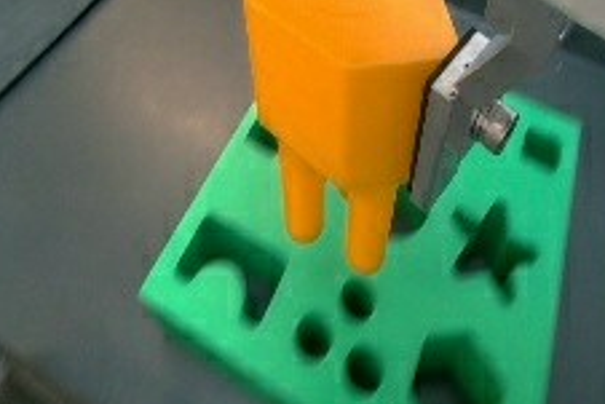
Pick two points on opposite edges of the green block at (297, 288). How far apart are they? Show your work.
True span ≈ 24.2 cm
Edges: (153, 269), (554, 322)
Span in the image = √((554 - 153)² + (322 - 269)²) = 404 px
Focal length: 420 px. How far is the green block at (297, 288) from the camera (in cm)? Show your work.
Depth = focal length · true span / span in the image = 420 · 24.2 / 404 = 25.2 cm
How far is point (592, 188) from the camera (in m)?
0.347
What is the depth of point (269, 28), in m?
0.121
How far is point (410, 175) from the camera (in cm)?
13.3
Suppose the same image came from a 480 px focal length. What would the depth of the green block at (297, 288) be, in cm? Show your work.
Depth = focal length · true span / span in the image = 480 · 24.2 / 404 = 28.8 cm
